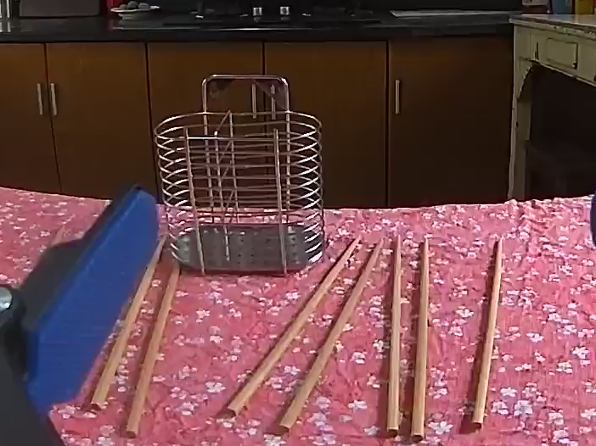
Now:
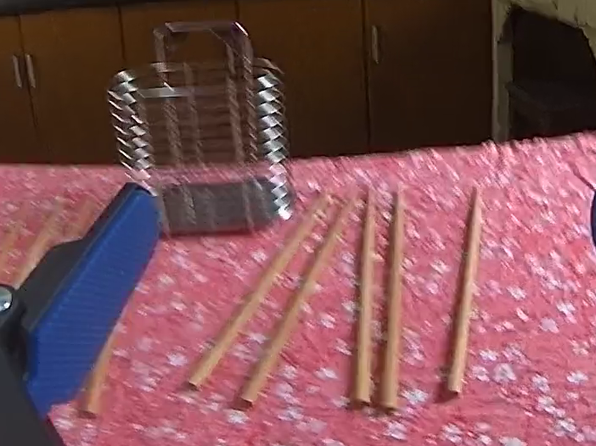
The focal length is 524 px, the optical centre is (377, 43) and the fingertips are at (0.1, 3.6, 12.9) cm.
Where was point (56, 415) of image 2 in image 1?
[88, 430]
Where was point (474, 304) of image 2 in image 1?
[495, 347]
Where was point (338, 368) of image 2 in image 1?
[369, 400]
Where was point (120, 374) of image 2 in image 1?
[160, 399]
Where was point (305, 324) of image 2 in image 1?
[337, 360]
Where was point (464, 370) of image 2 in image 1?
[486, 405]
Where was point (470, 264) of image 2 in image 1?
[492, 310]
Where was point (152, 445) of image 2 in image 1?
out of view
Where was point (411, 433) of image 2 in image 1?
out of view
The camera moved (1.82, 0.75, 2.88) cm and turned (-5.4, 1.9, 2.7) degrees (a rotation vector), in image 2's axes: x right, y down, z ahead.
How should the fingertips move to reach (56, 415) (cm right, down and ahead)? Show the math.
Match in image 1: (88, 430)
Lens distortion: too large to triangulate
Depth by eye ≈ 19.0 cm
Right of the camera ≈ -17.7 cm
Down from the camera ≈ 20.5 cm
Offset = (right, down, depth) - fingertips = (-17.7, 20.5, 19.0) - (0.1, 3.6, 12.9) = (-17.8, 16.9, 6.1) cm
Is that point where the fingertips would close? no
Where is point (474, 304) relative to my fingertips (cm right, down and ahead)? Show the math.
Match in image 1: (495, 347)
Lens distortion: too large to triangulate
Depth by eye ≈ 31.1 cm
Right of the camera ≈ 6.4 cm
Down from the camera ≈ 17.3 cm
Offset = (right, down, depth) - fingertips = (6.4, 17.3, 31.1) - (0.1, 3.6, 12.9) = (6.3, 13.7, 18.2) cm
Is that point where the fingertips would close? no
